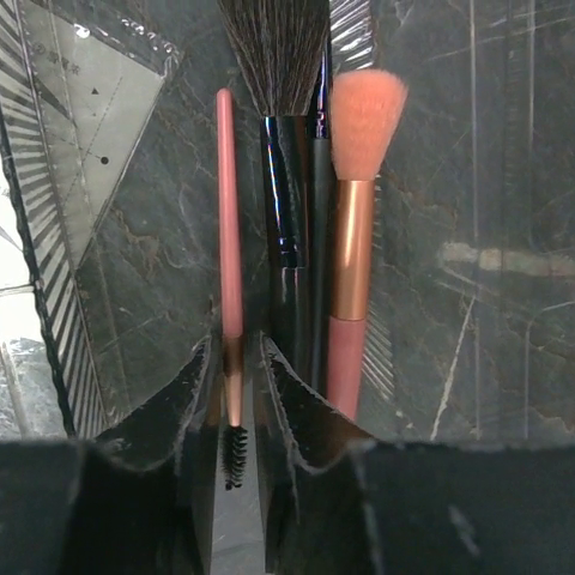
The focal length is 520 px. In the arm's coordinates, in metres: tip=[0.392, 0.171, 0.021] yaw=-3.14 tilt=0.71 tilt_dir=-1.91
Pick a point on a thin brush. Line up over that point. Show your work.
Thin brush: at (235, 434)
Going straight down, the gripper lands at: (235, 346)
Offset right in the picture ≈ 0.001 m
Offset up in the picture ≈ -0.028 m
Picture right, in the arm's axes = (cos(yaw), sin(yaw)) = (cos(-3.14), sin(-3.14)) = (-1.000, -0.002)
Picture up, in the arm's axes = (-sin(yaw), cos(yaw)) = (0.002, -1.000)
Move = offset right * picture right + offset up * picture up = 0.001 * (-1.000, -0.002) + (-0.028) * (0.002, -1.000) = (-0.001, 0.028) m
Goal = tip + move = (0.392, 0.171) + (-0.001, 0.028) = (0.391, 0.199) m
Distance to move = sqrt((-0.001)^2 + 0.028^2) = 0.028 m
Lined up to begin with (within 0.02 m)? 0.028 >= 0.02, so no
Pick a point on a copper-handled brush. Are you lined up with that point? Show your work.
Copper-handled brush: at (369, 90)
Going straight down, the gripper lands at: (235, 346)
Offset right in the picture ≈ 0.033 m
Offset up in the picture ≈ 0.070 m
Picture right, in the arm's axes = (cos(yaw), sin(yaw)) = (cos(-3.14), sin(-3.14)) = (-1.000, -0.002)
Picture up, in the arm's axes = (-sin(yaw), cos(yaw)) = (0.002, -1.000)
Move = offset right * picture right + offset up * picture up = 0.033 * (-1.000, -0.002) + 0.070 * (0.002, -1.000) = (-0.033, -0.070) m
Goal = tip + move = (0.392, 0.171) + (-0.033, -0.070) = (0.359, 0.101) m
Distance to move = sqrt((-0.033)^2 + (-0.070)^2) = 0.077 m
Lined up (within 0.02 m)? 0.077 >= 0.02, so no
